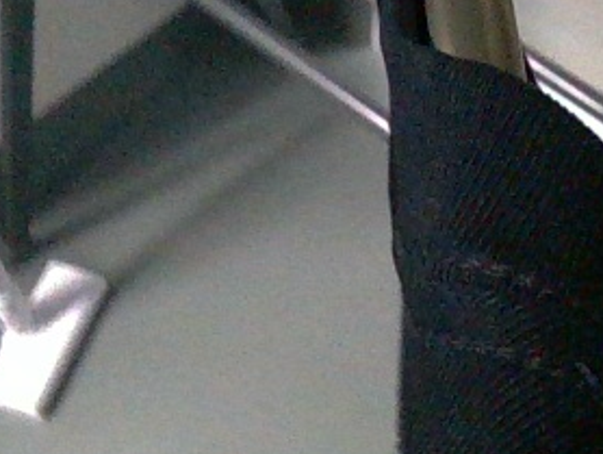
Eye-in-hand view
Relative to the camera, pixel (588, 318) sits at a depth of seven centimetres.
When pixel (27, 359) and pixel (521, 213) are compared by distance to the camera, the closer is pixel (521, 213).
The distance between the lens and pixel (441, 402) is seven centimetres.
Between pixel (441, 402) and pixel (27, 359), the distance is one hundred twelve centimetres.
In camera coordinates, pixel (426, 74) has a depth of eight centimetres.
